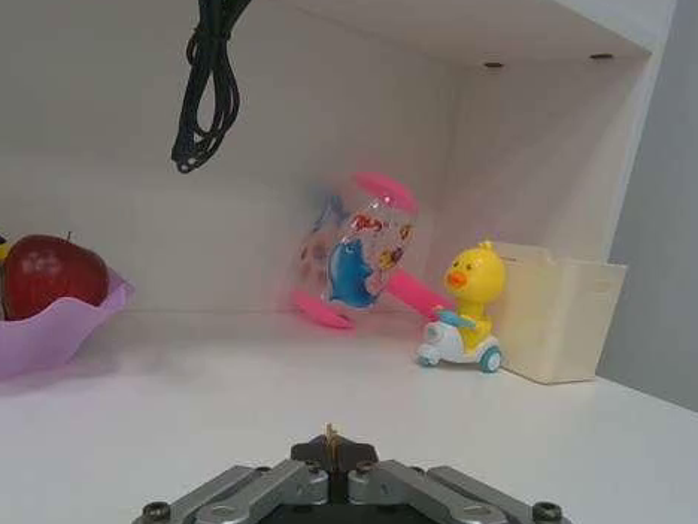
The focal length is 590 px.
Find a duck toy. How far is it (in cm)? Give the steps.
Location: (460, 338)
Edge pixels: (458, 363), (472, 249)
Span in the image = √((472 − 458)² + (363 − 249)²) = 115 px
Actual span ≈ 11.1 cm
Distance from the camera = focal length × actual span / span in the image = 590 × 11.1 / 115 = 56.9 cm
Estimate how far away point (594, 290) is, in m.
0.559
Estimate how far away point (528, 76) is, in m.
0.682
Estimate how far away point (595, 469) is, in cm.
39.1
